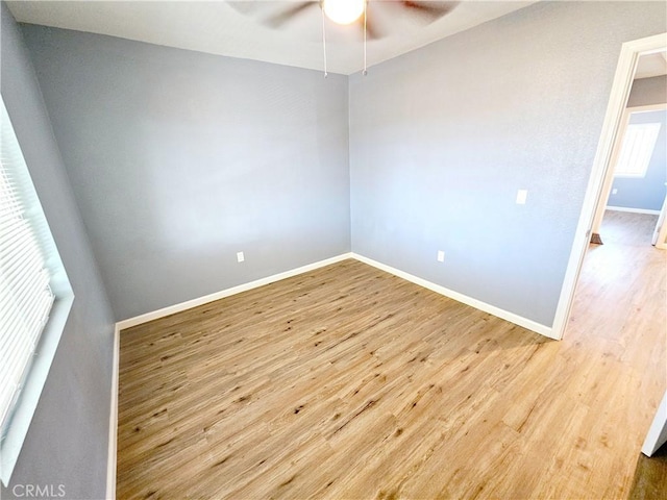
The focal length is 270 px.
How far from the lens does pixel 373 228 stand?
3.73 metres

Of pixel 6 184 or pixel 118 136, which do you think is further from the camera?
pixel 118 136

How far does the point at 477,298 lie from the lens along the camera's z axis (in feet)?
9.04

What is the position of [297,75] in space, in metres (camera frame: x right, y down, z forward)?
(-0.40, -1.94, 3.05)

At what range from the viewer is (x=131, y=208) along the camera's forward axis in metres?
2.46

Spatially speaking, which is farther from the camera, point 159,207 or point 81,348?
point 159,207

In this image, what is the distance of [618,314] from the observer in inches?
102

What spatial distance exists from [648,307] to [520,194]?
6.07 feet

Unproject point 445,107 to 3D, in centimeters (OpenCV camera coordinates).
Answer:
(106, -134, 259)

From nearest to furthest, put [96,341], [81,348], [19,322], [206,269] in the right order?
[19,322], [81,348], [96,341], [206,269]

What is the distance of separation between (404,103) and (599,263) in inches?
135

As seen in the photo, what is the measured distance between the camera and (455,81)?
2457 mm

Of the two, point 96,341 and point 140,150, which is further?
point 140,150

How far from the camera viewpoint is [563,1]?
5.88ft

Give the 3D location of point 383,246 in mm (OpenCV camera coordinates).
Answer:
(661, -49, 3666)

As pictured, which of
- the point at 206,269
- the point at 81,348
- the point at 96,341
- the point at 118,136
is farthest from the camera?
the point at 206,269

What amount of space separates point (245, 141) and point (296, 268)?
1.65 meters

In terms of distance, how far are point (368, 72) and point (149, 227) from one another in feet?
9.46

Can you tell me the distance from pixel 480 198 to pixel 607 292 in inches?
75.4

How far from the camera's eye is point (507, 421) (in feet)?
5.27

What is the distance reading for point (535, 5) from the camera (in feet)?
6.25

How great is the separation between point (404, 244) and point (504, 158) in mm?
1389

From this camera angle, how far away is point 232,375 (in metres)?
2.03
